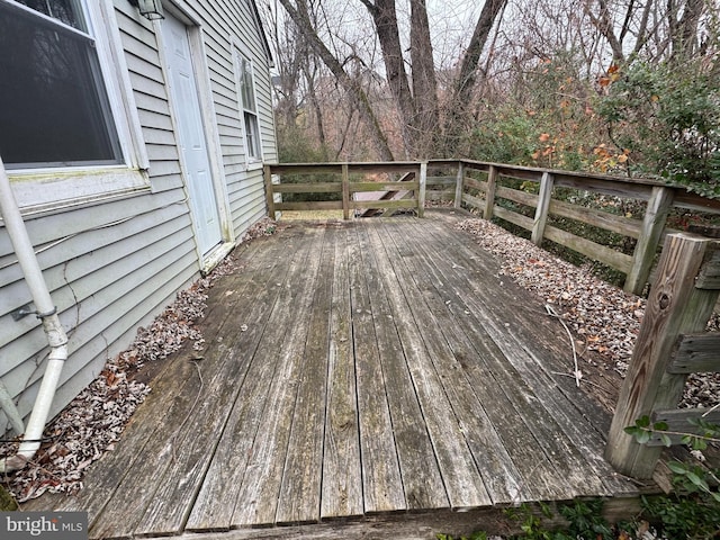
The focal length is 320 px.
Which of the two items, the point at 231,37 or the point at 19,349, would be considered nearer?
the point at 19,349

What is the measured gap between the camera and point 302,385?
1.65 m

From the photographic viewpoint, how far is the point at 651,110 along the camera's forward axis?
109 inches

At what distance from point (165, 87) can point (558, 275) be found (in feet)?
11.8

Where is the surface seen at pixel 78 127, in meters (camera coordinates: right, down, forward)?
(-1.50, -0.76, 1.72)

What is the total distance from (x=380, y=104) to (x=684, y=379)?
34.7 ft

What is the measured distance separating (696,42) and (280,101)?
34.8 ft

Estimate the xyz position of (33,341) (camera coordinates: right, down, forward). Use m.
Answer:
(-1.38, 0.30, 1.37)

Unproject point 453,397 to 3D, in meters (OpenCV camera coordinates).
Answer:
(0.45, 0.61, 1.55)

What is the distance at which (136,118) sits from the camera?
6.83ft

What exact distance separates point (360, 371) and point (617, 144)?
336cm

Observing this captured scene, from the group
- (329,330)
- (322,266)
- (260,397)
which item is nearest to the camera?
(260,397)

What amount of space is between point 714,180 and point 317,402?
2.69 metres

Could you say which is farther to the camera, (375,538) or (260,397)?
(260,397)

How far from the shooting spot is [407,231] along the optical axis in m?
4.61

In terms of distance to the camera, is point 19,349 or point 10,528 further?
point 19,349

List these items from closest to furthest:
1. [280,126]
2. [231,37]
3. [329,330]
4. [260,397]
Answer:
[260,397] → [329,330] → [231,37] → [280,126]

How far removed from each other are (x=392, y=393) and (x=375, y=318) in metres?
0.73

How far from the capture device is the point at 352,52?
8.67m

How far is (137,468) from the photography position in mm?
1234

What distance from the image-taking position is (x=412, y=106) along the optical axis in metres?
6.98

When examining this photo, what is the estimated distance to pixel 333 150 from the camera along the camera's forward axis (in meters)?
11.2

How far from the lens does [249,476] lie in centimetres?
120
